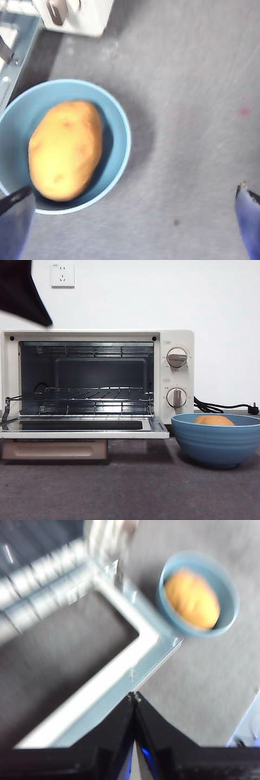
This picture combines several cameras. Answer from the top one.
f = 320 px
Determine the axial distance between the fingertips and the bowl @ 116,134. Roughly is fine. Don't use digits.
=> One hundred seventy millimetres
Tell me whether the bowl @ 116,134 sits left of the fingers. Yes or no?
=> Yes
